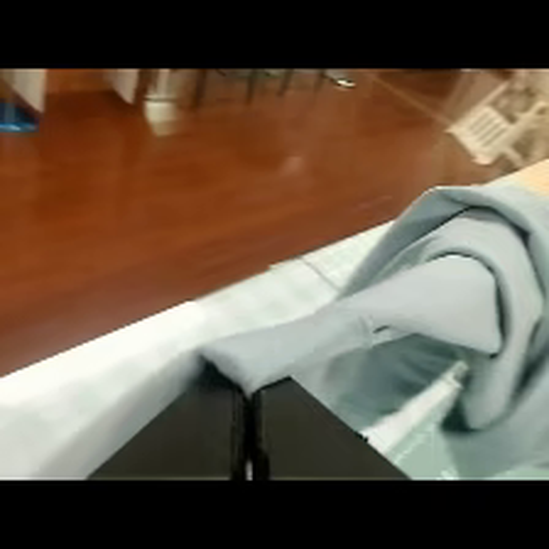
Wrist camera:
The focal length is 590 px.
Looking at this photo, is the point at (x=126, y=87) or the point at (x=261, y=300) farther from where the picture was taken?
The point at (x=126, y=87).
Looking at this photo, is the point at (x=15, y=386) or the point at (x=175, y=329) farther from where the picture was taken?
The point at (x=175, y=329).
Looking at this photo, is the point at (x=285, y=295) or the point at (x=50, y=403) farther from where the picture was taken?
The point at (x=285, y=295).
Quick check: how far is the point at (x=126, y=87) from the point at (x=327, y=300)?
86.7 inches.
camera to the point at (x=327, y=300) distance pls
43.2 inches.
